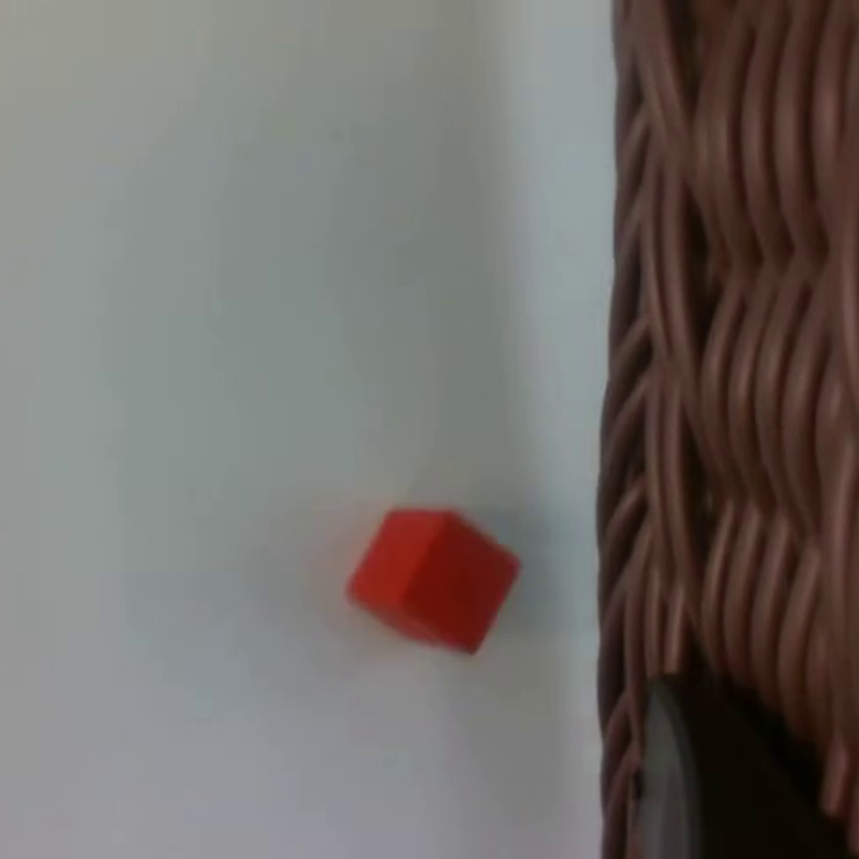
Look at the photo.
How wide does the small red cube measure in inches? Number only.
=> 1.7
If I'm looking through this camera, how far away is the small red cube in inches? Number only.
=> 12.0
